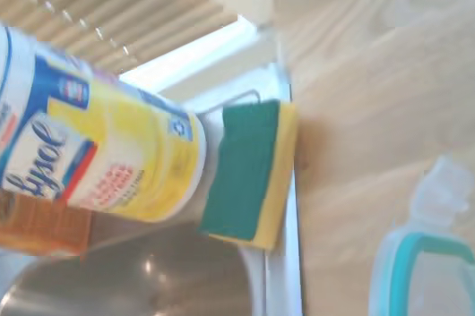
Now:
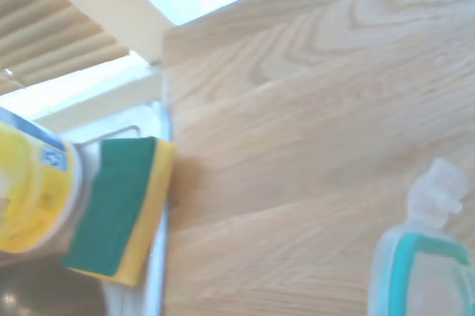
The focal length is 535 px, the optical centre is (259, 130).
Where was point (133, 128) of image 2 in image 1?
[253, 92]
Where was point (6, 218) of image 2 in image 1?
[143, 189]
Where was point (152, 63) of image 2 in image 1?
[262, 25]
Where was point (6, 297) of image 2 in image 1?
[146, 264]
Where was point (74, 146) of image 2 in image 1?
[197, 115]
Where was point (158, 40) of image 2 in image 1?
[265, 2]
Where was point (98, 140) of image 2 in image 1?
[219, 108]
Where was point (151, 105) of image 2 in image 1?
[267, 67]
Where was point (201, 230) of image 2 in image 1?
[333, 192]
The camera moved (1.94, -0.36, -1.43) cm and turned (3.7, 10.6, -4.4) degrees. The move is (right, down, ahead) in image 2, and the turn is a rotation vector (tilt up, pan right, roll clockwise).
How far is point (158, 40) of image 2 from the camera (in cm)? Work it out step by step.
Match in image 1: (265, 2)
Lens distortion: small
Without the rotation = (265, 2) rotated by (-3.7, -10.6, 4.4) degrees = (174, 34)
Shift in x = 174 − 158 = 16 px
Pixels from centre = 174 − 259 = -85 px
Depth = (focal length × move right − pixels from centre × move ahead) / shift = (535 × 1.94 − (-85) × (-1.43)) / 16 = (1037.9 − 121.55) / 16 = 916.35 / 16 = 57.3 cm
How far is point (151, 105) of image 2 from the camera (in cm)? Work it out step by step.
Match in image 1: (267, 67)
Lens distortion: small
Without the rotation = (267, 67) rotated by (-3.7, -10.6, 4.4) degrees = (171, 98)
Shift in x = 171 − 151 = 20 px
Pixels from centre = 171 − 259 = -88 px
Depth = (focal length × move right − pixels from centre × move ahead) / shift = (535 × 1.94 − (-88) × (-1.43)) / 20 = (1037.9 − 125.84) / 20 = 912.06 / 20 = 45.6 cm
